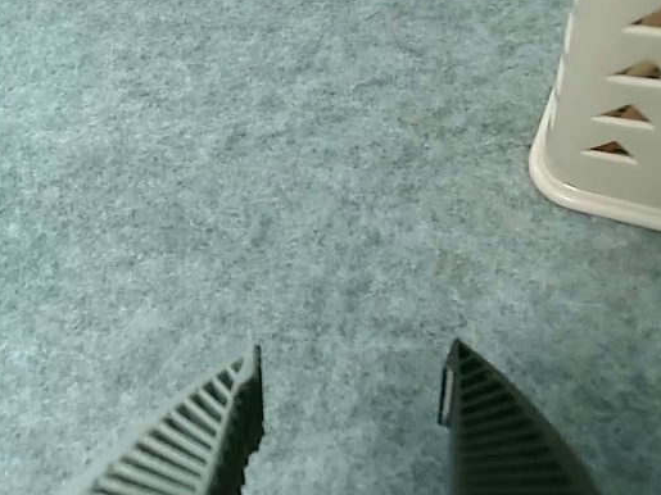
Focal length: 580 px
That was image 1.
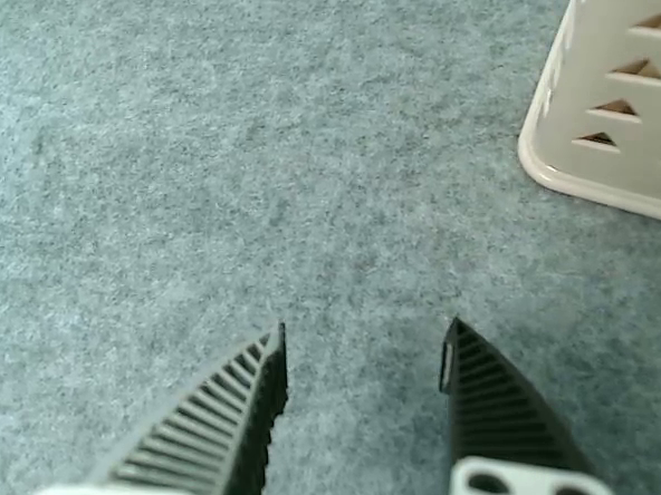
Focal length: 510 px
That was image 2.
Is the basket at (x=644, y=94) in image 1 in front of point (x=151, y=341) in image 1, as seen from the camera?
yes
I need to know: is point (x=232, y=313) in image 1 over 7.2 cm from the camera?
yes
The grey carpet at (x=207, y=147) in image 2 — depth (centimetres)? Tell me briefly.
Roughly 18.6 cm.
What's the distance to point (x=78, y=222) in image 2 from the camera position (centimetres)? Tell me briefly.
Around 18.5 cm.
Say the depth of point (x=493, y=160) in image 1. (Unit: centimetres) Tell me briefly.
Somewhere near 17.5 cm.
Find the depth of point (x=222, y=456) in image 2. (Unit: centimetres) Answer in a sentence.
It's 8.5 cm away.
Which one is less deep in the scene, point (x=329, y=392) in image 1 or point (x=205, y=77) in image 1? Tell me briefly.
point (x=329, y=392) in image 1
